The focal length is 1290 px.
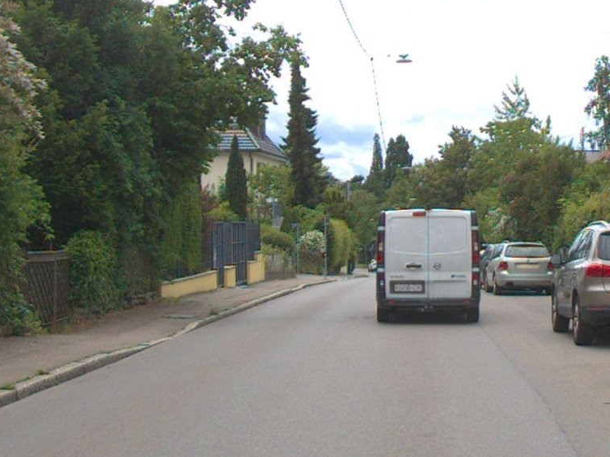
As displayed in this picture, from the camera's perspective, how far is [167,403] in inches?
473

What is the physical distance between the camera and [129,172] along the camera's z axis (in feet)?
77.7

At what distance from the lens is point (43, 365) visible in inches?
595

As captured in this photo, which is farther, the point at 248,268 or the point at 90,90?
the point at 248,268

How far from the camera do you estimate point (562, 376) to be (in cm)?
1372

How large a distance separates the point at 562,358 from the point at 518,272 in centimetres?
2029

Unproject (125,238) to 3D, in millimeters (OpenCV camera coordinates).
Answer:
(-3422, 168, 25430)

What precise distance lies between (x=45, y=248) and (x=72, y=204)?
1067 mm

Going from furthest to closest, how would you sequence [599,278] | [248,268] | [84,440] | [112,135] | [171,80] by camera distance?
[248,268], [171,80], [112,135], [599,278], [84,440]

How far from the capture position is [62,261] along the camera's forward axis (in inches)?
876

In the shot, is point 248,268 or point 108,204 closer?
point 108,204

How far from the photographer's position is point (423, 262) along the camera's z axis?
71.8ft

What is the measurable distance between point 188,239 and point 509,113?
44251 mm

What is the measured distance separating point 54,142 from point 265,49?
21.1ft

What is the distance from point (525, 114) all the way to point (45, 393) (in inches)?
2532

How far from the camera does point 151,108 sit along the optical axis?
2928 centimetres

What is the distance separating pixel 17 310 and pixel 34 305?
1.71 m

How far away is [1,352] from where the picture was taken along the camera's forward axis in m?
16.5

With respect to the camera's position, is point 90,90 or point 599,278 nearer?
point 599,278

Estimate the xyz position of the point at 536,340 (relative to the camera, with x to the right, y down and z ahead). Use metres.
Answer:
(3.39, 1.57, 18.62)

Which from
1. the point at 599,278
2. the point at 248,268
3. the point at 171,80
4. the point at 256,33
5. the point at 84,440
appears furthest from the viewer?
the point at 248,268

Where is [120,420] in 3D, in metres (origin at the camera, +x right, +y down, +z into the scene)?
(-1.53, 1.53, 11.00)

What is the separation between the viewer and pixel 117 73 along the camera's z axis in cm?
2473
